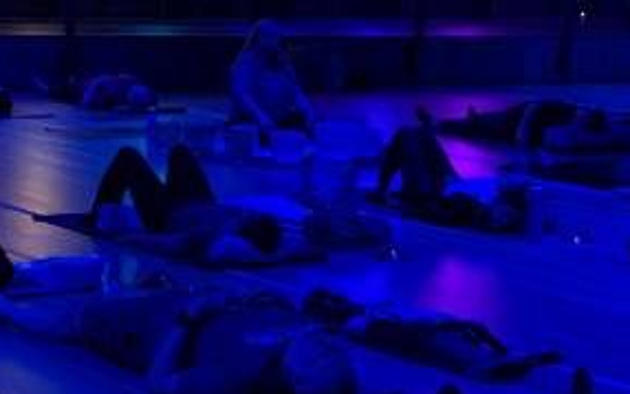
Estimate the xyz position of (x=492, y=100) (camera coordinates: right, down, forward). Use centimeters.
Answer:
(157, -86, 1504)

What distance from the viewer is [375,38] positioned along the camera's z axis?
1636cm

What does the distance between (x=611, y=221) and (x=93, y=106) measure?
5700 mm

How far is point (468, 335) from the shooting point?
573 cm

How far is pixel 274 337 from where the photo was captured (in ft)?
15.9

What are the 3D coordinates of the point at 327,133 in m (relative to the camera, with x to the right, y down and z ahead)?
(0.08, -0.40, 10.67)

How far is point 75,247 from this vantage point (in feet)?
24.6

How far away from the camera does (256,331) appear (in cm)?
492

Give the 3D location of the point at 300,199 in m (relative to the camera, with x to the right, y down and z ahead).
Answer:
(-0.07, 0.01, 8.64)

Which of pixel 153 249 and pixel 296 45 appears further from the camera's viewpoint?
pixel 296 45

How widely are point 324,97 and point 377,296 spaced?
8312 mm

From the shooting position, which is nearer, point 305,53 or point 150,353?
point 150,353

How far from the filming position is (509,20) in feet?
64.9

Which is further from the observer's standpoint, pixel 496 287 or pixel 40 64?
pixel 40 64

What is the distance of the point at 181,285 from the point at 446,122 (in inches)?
230

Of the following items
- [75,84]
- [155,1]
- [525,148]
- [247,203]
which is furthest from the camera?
[155,1]

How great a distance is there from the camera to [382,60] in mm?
16331

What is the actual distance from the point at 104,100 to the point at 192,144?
274 centimetres

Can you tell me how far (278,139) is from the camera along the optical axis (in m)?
10.4

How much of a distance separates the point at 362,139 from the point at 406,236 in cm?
279

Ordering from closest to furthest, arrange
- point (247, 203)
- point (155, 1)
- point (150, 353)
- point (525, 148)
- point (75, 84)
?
1. point (150, 353)
2. point (247, 203)
3. point (525, 148)
4. point (75, 84)
5. point (155, 1)

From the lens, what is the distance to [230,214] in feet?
24.7

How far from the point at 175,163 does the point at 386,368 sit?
2.50 metres
